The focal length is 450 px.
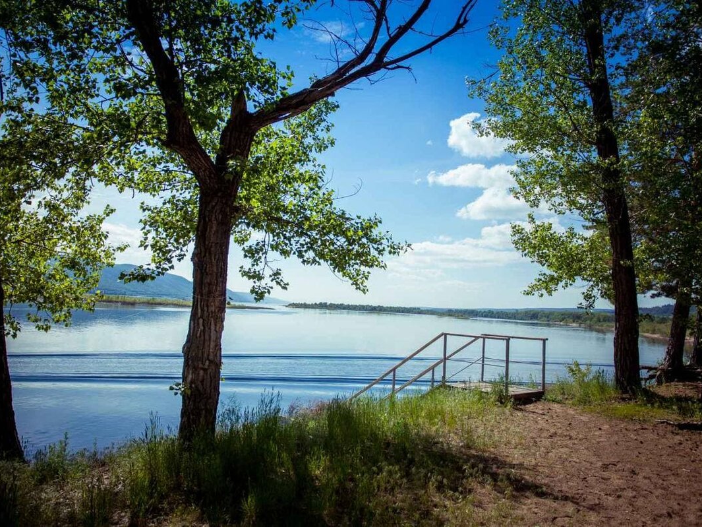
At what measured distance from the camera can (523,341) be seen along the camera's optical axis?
46.6m

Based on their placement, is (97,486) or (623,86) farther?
(623,86)

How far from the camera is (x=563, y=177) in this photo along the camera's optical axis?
10.4m

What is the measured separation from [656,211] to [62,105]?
10.5 metres

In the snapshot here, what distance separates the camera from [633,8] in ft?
33.8

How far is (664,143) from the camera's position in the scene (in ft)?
30.9

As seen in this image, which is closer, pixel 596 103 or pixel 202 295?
pixel 202 295

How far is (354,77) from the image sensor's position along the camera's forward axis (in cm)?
622

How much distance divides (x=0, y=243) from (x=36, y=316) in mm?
2527

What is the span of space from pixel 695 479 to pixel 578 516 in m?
2.24

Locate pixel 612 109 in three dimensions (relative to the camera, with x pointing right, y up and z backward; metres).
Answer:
(6.25, 3.67, -11.11)

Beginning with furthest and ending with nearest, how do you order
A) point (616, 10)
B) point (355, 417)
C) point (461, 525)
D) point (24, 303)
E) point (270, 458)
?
1. point (616, 10)
2. point (24, 303)
3. point (355, 417)
4. point (270, 458)
5. point (461, 525)

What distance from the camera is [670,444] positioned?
675cm

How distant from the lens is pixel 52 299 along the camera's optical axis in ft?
27.2

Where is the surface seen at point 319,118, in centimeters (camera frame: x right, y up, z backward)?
(-55, 249, -781)

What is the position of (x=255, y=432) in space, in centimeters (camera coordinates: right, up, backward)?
(-115, -202, -542)

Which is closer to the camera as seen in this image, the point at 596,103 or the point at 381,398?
the point at 381,398

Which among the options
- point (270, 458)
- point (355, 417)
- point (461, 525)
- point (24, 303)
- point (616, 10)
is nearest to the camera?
point (461, 525)

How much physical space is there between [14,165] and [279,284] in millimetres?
3477

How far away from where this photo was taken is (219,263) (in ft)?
18.2

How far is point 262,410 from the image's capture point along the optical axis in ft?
21.0

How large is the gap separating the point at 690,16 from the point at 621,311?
5886 mm

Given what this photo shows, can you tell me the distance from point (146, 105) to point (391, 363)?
26.3 metres
